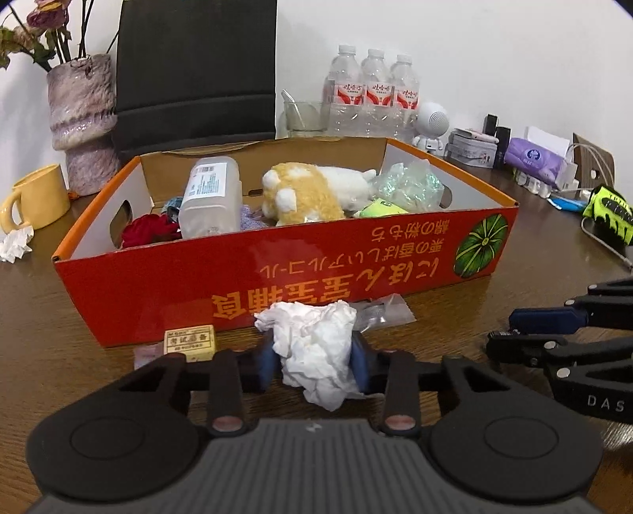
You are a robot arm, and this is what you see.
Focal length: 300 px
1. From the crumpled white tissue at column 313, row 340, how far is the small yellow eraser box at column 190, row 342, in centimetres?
7.5 centimetres
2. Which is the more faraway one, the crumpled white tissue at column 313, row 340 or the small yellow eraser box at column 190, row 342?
The small yellow eraser box
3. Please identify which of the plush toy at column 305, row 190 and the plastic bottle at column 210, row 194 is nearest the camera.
The plastic bottle
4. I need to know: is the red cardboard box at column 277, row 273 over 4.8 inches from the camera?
Yes
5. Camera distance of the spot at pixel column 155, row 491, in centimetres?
3.5 centimetres
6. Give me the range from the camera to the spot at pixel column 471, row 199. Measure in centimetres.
25.1 centimetres
